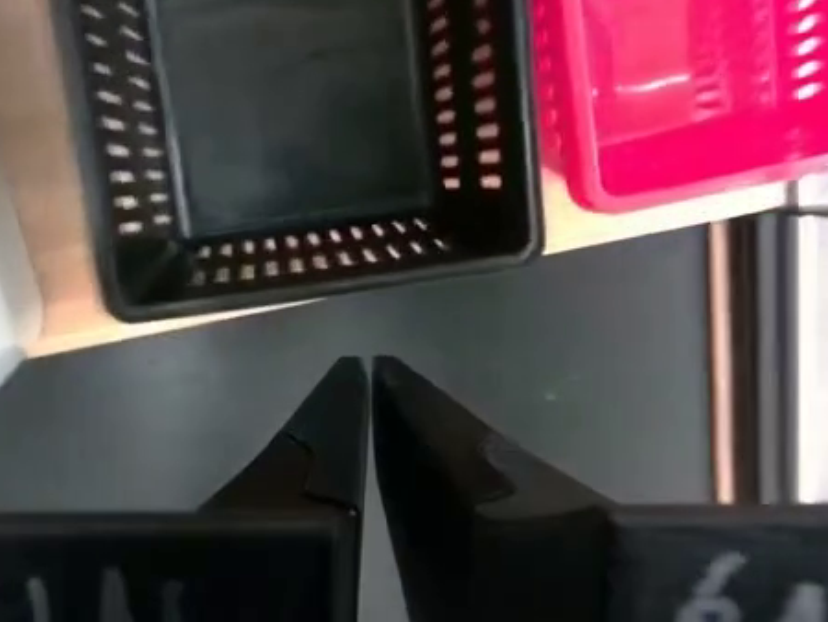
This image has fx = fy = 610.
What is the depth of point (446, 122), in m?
0.20
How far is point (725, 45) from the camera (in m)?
0.22
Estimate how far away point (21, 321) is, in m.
0.19
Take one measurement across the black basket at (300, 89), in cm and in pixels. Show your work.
True size ≈ 12.0 cm
Edge pixels: (76, 141), (530, 107)
Size in pixels = √((530 − 76)² + (141 − 107)²) = 455 px
